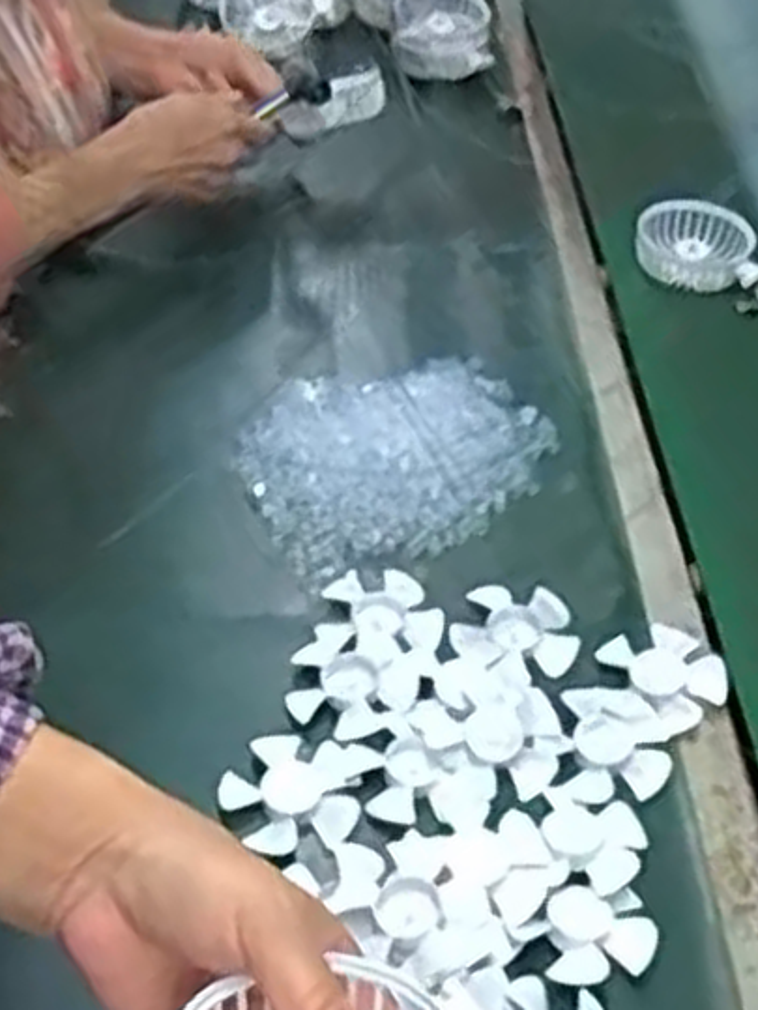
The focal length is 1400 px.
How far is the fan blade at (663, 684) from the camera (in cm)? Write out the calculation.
Opposite edges: (609, 641), (692, 728)
Physical span: about 6.9 cm
Apparent span = sqrt((692 - 609)^2 + (728 - 641)^2) = 120 px
Distance from the camera = focal length * physical span / apparent span = 1400 * 6.9 / 120 = 80.5 cm
